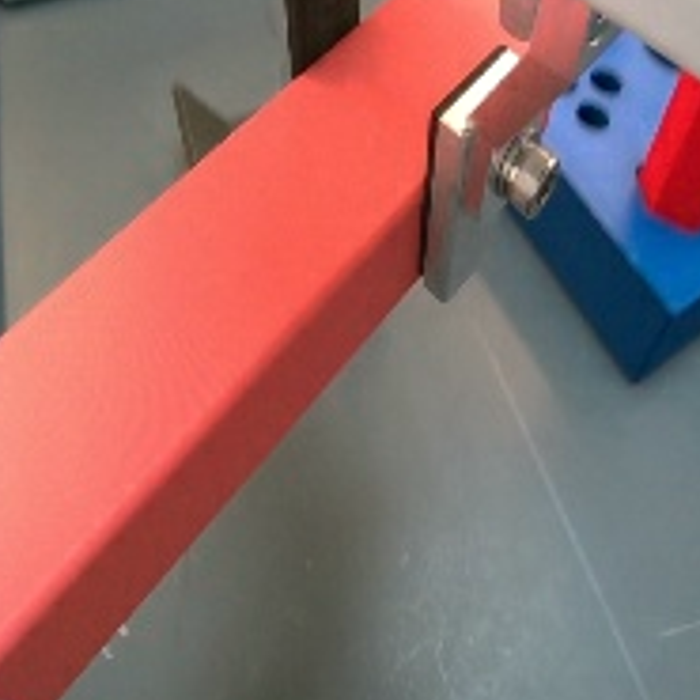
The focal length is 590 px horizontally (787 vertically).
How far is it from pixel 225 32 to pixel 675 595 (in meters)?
0.390

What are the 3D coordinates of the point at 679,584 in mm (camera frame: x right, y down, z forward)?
(149, 79, 268)

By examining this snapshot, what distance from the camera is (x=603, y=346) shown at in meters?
0.320

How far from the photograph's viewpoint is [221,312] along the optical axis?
0.373 feet

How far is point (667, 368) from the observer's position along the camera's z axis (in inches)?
12.36

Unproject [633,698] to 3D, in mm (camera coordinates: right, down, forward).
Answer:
(118, 108, 249)

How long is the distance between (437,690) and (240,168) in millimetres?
193

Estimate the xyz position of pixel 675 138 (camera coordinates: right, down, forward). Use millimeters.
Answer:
(153, -75, 269)

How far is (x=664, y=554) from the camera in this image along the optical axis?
10.77 inches

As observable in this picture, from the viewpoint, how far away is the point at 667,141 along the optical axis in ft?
0.902

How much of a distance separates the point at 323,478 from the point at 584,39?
213 millimetres

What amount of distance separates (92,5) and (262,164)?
1.314 feet

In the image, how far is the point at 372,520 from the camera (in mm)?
280

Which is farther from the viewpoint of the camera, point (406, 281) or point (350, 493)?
point (350, 493)

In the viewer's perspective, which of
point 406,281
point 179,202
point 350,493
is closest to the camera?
point 179,202

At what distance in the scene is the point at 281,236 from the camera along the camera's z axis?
0.120 m

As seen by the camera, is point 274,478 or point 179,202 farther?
point 274,478

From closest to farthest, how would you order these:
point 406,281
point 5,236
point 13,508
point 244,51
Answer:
1. point 13,508
2. point 406,281
3. point 5,236
4. point 244,51

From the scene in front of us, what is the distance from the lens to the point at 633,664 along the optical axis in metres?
0.254

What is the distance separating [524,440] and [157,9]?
0.360 meters

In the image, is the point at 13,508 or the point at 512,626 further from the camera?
the point at 512,626

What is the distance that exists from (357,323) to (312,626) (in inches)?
6.24

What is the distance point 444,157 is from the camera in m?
0.115
